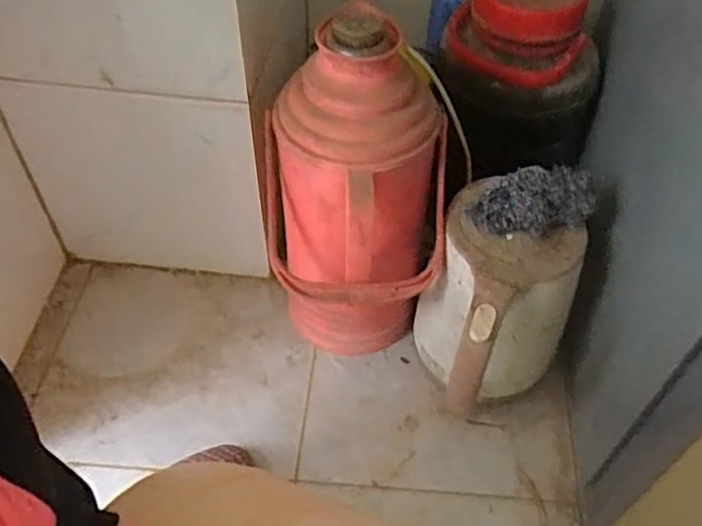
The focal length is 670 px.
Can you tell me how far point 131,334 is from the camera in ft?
2.772

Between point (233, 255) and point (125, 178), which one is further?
point (233, 255)

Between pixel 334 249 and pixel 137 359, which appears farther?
pixel 137 359

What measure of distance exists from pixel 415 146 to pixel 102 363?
469 millimetres

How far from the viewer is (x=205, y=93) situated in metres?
0.686

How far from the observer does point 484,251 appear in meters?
0.628

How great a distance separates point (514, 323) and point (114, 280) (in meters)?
0.545

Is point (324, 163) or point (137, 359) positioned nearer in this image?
point (324, 163)

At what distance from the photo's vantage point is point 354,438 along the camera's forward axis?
2.487 ft

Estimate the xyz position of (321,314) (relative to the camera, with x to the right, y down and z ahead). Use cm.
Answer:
(-3.4, 6.0, 78.3)

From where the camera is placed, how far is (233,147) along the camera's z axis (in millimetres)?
727

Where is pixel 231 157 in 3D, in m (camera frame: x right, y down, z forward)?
(-0.129, -0.115, 0.741)

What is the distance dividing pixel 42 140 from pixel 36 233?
0.422ft

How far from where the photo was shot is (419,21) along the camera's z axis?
1052 mm

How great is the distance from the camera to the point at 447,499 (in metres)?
0.718

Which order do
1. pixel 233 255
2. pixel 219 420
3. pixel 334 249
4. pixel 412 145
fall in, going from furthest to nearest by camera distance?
pixel 233 255
pixel 219 420
pixel 334 249
pixel 412 145

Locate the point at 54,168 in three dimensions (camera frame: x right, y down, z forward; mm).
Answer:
(-340, -109, 801)

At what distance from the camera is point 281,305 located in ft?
2.851

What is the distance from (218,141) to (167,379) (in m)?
0.288

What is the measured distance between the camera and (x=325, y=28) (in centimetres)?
59.6

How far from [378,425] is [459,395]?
0.495ft

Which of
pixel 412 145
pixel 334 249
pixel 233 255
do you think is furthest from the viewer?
pixel 233 255

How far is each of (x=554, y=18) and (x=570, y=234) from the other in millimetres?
252
